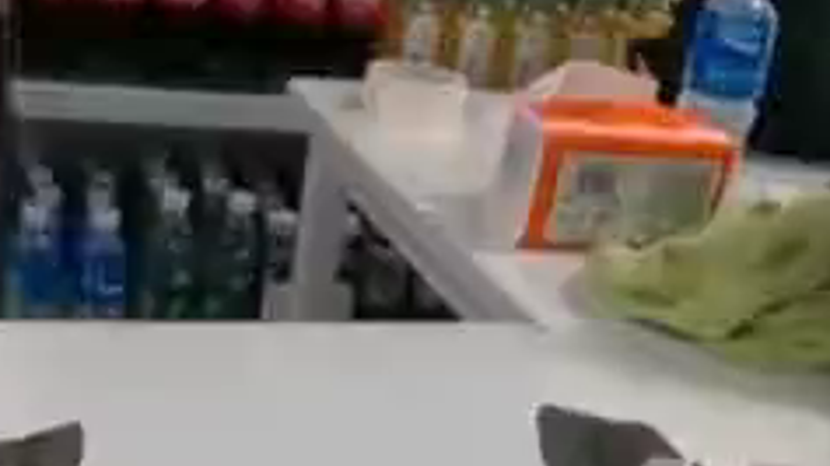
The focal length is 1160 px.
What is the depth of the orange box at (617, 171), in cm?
81.4
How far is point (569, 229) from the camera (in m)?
0.81
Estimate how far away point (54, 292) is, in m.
1.36
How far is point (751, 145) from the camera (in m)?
1.19
